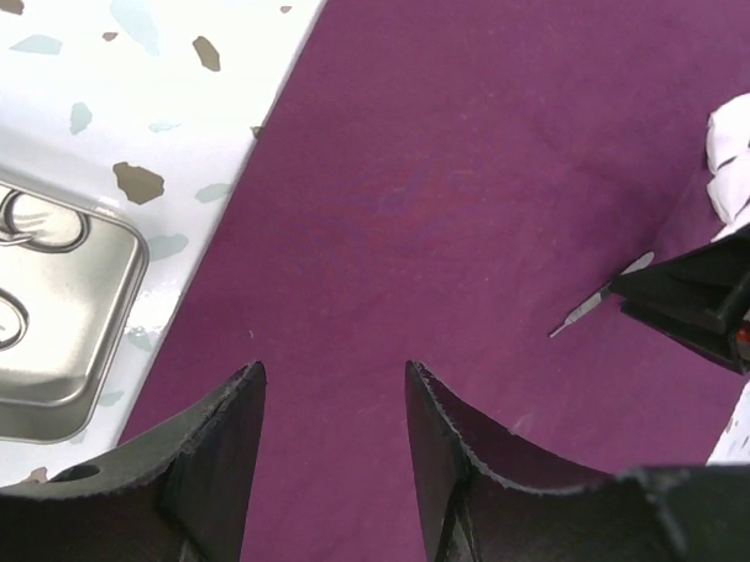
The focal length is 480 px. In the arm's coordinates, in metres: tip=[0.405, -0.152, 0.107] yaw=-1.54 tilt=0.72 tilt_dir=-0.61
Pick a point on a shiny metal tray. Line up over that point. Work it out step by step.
Shiny metal tray: at (51, 269)
Going straight down, the gripper lands at: (252, 290)
Error right in the picture ≈ -0.078 m
Error up in the picture ≈ 0.018 m
Picture right, in the arm's axes = (cos(yaw), sin(yaw)) = (cos(-1.54), sin(-1.54)) = (0.031, -1.000)
Picture up, in the arm's axes = (-sin(yaw), cos(yaw)) = (1.000, 0.031)
Move = error right · picture right + error up · picture up = -0.078 · (0.031, -1.000) + 0.018 · (1.000, 0.031) = (0.016, 0.079) m
New position = tip + move = (0.405, -0.152) + (0.016, 0.079) = (0.421, -0.073) m
Distance to move = √(0.016² + 0.079²) = 0.081 m
Lined up before the move (within 0.02 m)? 0.081 ≥ 0.02, so no
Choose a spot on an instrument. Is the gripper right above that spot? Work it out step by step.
Instrument: at (599, 298)
Going straight down, the gripper lands at: (252, 290)
Error right in the picture ≈ 0.263 m
Error up in the picture ≈ -0.041 m
Picture right, in the arm's axes = (cos(yaw), sin(yaw)) = (cos(-1.54), sin(-1.54)) = (0.031, -1.000)
Picture up, in the arm's axes = (-sin(yaw), cos(yaw)) = (1.000, 0.031)
Move = error right · picture right + error up · picture up = 0.263 · (0.031, -1.000) + (-0.041) · (1.000, 0.031) = (-0.033, -0.264) m
New position = tip + move = (0.405, -0.152) + (-0.033, -0.264) = (0.372, -0.416) m
Distance to move = √((-0.033)² + (-0.264)²) = 0.266 m
Lined up (within 0.02 m)? 0.266 ≥ 0.02, so no
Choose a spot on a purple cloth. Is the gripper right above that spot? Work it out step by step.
Purple cloth: at (473, 152)
Going straight down, the gripper lands at: (252, 290)
Error right in the picture ≈ 0.127 m
Error up in the picture ≈ 0.063 m
Picture right, in the arm's axes = (cos(yaw), sin(yaw)) = (cos(-1.54), sin(-1.54)) = (0.031, -1.000)
Picture up, in the arm's axes = (-sin(yaw), cos(yaw)) = (1.000, 0.031)
Move = error right · picture right + error up · picture up = 0.127 · (0.031, -1.000) + 0.063 · (1.000, 0.031) = (0.067, -0.125) m
New position = tip + move = (0.405, -0.152) + (0.067, -0.125) = (0.472, -0.277) m
Distance to move = √(0.067² + (-0.125)²) = 0.142 m
Lined up (within 0.02 m)? 0.142 ≥ 0.02, so no
